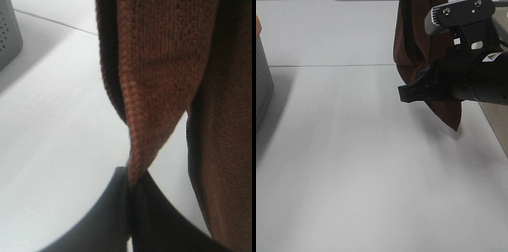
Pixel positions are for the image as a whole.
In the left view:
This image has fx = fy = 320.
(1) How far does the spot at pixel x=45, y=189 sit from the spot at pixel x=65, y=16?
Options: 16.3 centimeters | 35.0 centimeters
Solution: 35.0 centimeters
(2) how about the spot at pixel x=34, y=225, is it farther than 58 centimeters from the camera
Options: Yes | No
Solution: No
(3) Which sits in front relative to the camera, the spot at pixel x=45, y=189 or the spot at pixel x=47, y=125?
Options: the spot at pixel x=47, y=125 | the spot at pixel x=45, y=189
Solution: the spot at pixel x=45, y=189
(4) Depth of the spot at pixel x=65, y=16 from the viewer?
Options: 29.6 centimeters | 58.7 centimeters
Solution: 58.7 centimeters
